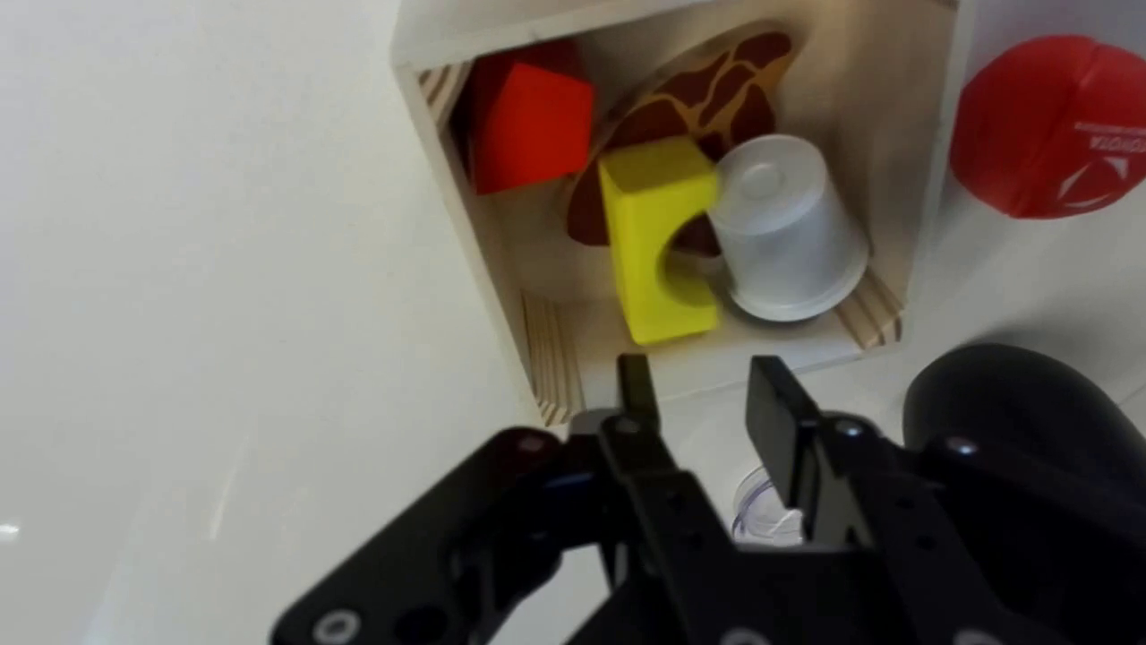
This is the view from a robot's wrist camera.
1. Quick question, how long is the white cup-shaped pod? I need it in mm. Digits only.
61
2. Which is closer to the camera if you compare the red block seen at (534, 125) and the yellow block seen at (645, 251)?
red block
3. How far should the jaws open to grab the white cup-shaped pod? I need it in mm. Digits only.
39
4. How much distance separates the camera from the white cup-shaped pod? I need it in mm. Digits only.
196
